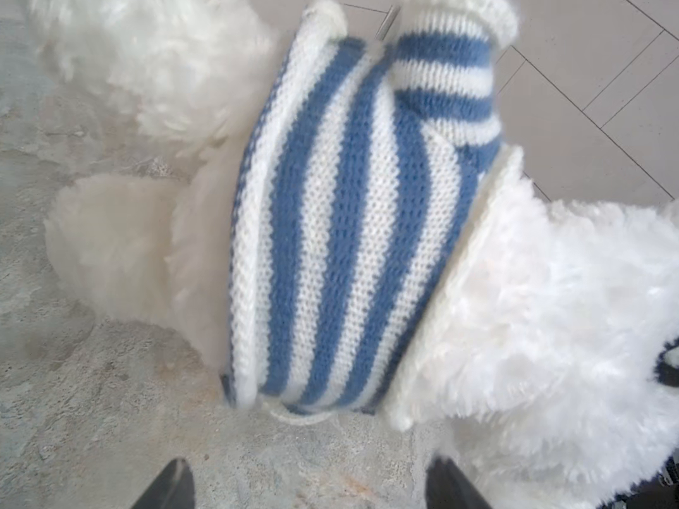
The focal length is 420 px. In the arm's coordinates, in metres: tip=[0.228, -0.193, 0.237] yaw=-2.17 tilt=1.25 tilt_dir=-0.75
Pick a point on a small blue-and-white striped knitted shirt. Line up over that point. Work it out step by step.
Small blue-and-white striped knitted shirt: pixel (377, 131)
Spot straight below the gripper: below the picture
Gap right in the picture ≈ 0.006 m
Gap up in the picture ≈ 0.075 m
Picture right, in the arm's axes = (cos(yaw), sin(yaw)) = (cos(-2.17), sin(-2.17)) = (-0.564, -0.826)
Picture up, in the arm's axes = (-sin(yaw), cos(yaw)) = (0.826, -0.564)
Move = gap right * picture right + gap up * picture up = 0.006 * (-0.564, -0.826) + 0.075 * (0.826, -0.564) = (0.059, -0.047) m
Goal = tip + move = (0.228, -0.193) + (0.059, -0.047) = (0.287, -0.240) m
Distance to move = sqrt(0.059^2 + (-0.047)^2) = 0.075 m
Lined up to begin with (within 0.02 m)? 0.075 >= 0.02, so no
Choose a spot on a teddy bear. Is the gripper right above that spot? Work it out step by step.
Teddy bear: pixel (343, 241)
Spot straight below the gripper: below the picture
Gap right in the picture ≈ 0.005 m
Gap up in the picture ≈ 0.056 m
Picture right, in the arm's axes = (cos(yaw), sin(yaw)) = (cos(-2.17), sin(-2.17)) = (-0.564, -0.826)
Picture up, in the arm's axes = (-sin(yaw), cos(yaw)) = (0.826, -0.564)
Move = gap right * picture right + gap up * picture up = 0.005 * (-0.564, -0.826) + 0.056 * (0.826, -0.564) = (0.043, -0.036) m
Goal = tip + move = (0.228, -0.193) + (0.043, -0.036) = (0.271, -0.229) m
Distance to move = sqrt(0.043^2 + (-0.036)^2) = 0.056 m
Lined up (within 0.02 m)? 0.056 >= 0.02, so no
